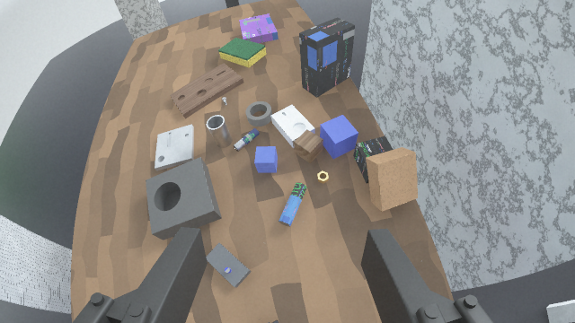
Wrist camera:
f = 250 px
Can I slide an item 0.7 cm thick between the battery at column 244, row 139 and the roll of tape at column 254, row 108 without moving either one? Yes
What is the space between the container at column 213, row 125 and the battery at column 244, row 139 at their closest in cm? 1.3
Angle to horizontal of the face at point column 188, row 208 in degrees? 0
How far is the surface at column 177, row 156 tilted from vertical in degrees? 89
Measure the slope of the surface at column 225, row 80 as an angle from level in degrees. 0
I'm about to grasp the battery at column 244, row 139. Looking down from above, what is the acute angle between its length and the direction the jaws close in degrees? 46
